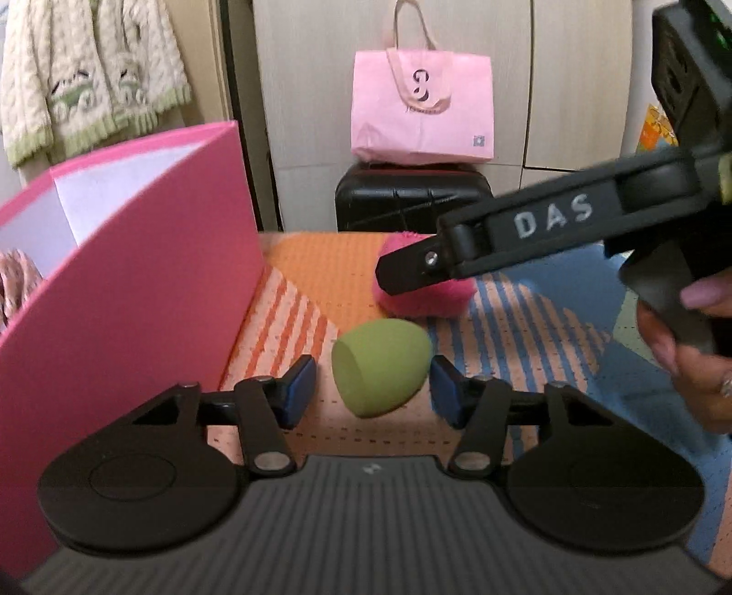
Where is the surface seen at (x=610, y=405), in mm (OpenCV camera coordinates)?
(127, 65, 138)

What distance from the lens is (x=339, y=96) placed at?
75.9 centimetres

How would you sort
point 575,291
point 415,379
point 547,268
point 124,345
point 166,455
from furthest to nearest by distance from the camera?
point 547,268, point 575,291, point 415,379, point 124,345, point 166,455

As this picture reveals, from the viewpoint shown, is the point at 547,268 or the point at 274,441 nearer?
the point at 274,441

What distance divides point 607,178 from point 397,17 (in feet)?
2.711

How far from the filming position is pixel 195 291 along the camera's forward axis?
0.471 feet

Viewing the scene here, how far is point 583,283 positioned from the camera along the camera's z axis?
21.9cm

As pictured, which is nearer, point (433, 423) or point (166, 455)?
point (166, 455)

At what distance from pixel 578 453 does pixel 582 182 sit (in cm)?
5.9

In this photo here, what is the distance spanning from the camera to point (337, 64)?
0.708 metres

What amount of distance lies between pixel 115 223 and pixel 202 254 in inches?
2.52

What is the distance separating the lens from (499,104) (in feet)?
2.458

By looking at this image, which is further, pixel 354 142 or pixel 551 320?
pixel 354 142

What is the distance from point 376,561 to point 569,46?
1.026m

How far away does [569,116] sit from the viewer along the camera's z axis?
29.32 inches

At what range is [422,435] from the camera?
14.1 cm

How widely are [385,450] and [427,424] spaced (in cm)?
2.3

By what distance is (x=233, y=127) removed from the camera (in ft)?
0.574

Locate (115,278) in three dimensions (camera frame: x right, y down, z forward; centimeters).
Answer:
(-8.1, -0.1, 8.7)

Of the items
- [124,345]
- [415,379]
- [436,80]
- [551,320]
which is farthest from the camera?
[436,80]

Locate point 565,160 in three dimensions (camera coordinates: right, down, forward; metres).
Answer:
(0.568, -0.352, 0.829)

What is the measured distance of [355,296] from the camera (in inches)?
8.62

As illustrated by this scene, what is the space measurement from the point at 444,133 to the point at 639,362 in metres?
0.635
